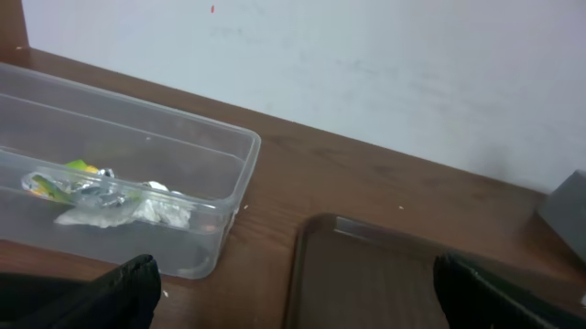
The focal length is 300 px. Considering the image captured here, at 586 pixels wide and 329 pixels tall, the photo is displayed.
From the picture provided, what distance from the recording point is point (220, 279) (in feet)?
0.899

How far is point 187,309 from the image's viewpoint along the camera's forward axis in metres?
0.242

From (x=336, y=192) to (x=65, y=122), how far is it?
34.8cm

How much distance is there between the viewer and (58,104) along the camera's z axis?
0.312 m

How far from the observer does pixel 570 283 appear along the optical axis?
403 millimetres

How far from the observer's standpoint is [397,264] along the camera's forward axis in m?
0.347

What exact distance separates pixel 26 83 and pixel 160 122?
138mm

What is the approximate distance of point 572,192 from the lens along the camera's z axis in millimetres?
515

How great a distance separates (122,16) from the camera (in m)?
0.534

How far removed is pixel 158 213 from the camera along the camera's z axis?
0.778 ft

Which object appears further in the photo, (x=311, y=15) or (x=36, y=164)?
(x=311, y=15)

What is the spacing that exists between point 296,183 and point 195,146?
164 mm

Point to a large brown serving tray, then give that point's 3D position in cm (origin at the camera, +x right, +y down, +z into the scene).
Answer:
(367, 273), at (7.9, 11.9, 32.4)

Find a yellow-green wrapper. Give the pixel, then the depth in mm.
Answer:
(70, 172), 205 mm

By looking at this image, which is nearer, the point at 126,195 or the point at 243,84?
the point at 126,195

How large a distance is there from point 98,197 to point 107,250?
0.051 meters

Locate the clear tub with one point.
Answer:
(211, 164)

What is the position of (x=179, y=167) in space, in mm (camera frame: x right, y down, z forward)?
(-134, 3, 342)

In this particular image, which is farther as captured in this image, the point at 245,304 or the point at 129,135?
the point at 129,135

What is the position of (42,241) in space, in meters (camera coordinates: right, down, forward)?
(-0.218, 0.066, 0.255)
